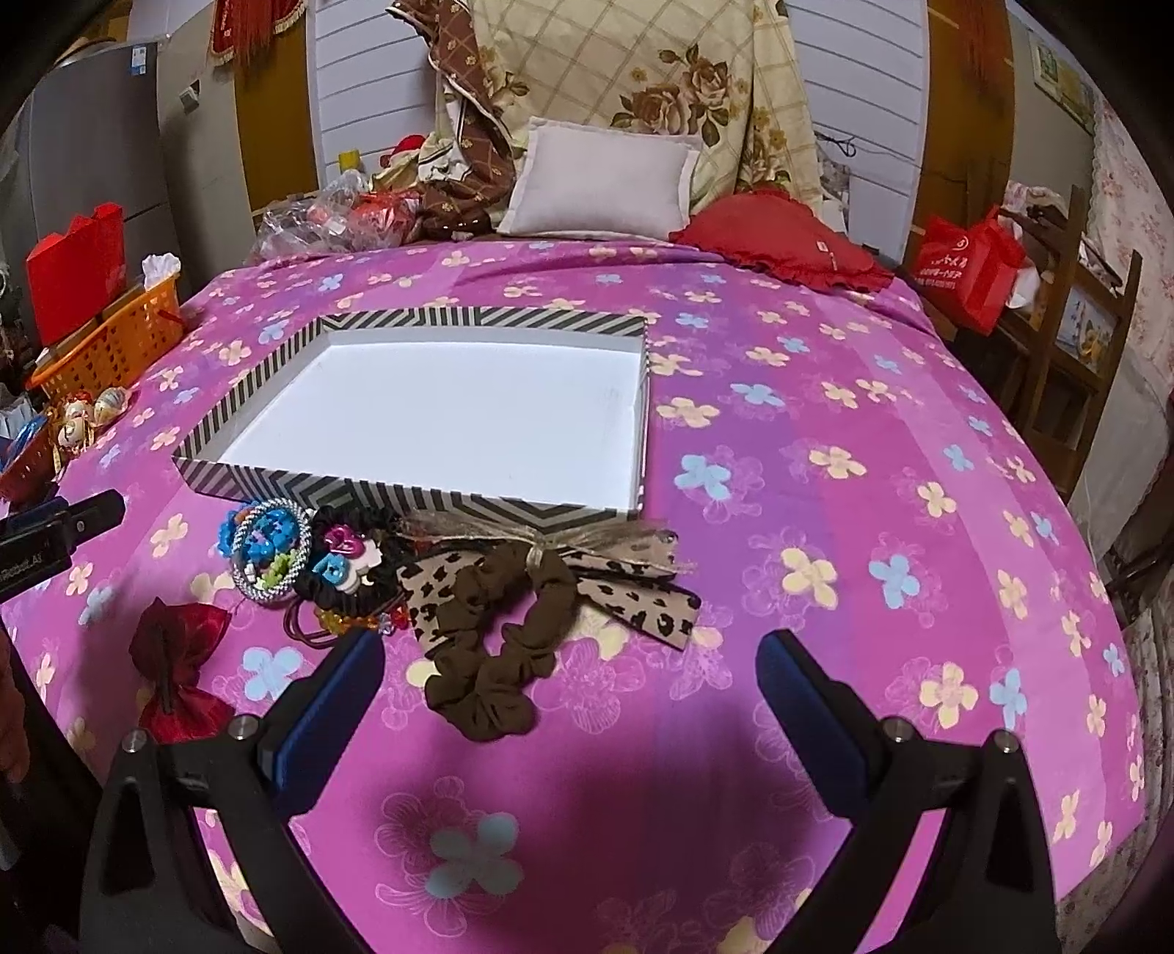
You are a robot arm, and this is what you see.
- How much jaw opening does the brown scrunchie near (478,687) require? I need it in cm. Roughly is fine.
= 5
- The brown scrunchie near (478,687) or the striped box: which one is farther away from the camera?
= striped box
- Depth of the black scrunchie near (381,525) from the viewer? I need it in cm. Roughly is fine.
= 22
- What distance is there between the brown scrunchie near (478,687) and the striped box near (234,481)? I need it in cm. Roughly is fine.
= 21
